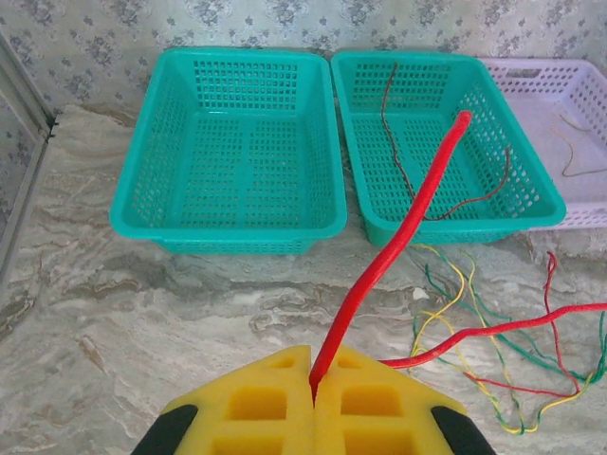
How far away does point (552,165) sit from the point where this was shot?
approx. 25.4 inches
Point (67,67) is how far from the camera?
approx. 23.2 inches
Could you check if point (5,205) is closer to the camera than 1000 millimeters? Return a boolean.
true
